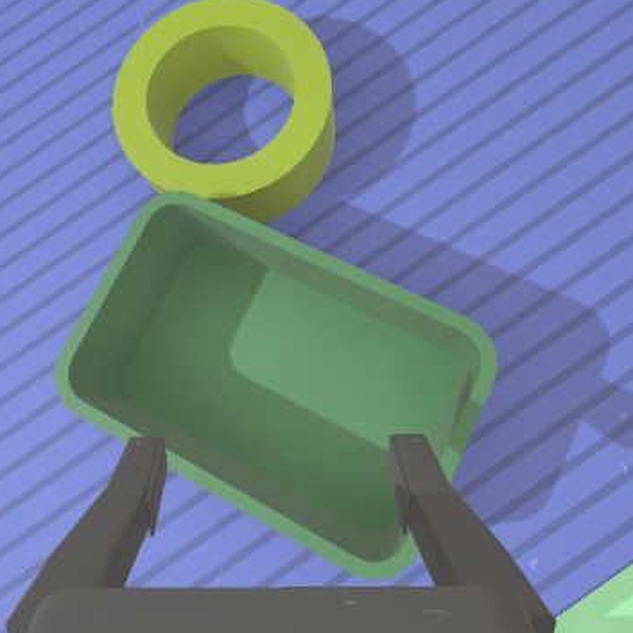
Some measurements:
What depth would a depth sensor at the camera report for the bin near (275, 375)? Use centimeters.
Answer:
32.2
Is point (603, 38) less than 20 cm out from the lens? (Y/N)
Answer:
N.
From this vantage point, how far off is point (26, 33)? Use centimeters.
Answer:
36.8
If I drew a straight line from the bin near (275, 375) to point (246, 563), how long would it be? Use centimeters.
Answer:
9.1
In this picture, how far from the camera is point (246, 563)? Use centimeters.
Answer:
31.2
